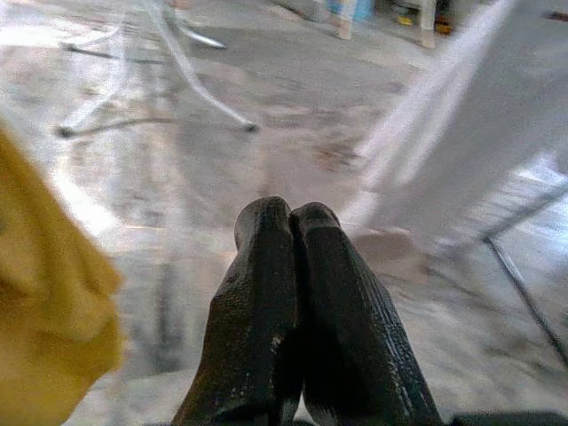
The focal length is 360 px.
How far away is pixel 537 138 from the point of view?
0.672 m

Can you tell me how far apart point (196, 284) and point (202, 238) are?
131mm

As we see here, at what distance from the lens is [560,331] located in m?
0.958

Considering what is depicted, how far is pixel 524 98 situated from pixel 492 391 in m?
0.667

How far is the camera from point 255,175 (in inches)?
43.93

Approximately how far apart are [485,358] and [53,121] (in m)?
1.384

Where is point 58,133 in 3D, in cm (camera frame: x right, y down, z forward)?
(-67.7, -23.2, 107.9)

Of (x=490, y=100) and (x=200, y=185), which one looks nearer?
(x=490, y=100)

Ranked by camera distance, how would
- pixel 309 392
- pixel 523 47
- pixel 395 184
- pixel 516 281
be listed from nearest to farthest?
pixel 309 392
pixel 523 47
pixel 395 184
pixel 516 281

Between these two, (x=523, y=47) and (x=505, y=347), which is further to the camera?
(x=505, y=347)

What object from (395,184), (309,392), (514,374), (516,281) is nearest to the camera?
(309,392)

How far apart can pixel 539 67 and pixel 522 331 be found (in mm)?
701

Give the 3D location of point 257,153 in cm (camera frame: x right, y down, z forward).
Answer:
(-8.3, -18.8, 118.0)

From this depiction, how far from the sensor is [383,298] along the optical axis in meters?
0.065

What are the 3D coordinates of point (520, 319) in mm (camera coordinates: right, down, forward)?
(637, 291, 959)

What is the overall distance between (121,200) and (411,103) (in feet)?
2.527

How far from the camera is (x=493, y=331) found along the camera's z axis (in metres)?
0.923

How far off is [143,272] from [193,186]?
294 millimetres

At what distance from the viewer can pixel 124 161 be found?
1.057 meters

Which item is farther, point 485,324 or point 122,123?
point 122,123

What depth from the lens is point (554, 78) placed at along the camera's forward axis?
569mm

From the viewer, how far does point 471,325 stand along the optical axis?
0.920 meters

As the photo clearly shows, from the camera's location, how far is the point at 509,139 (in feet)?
2.216
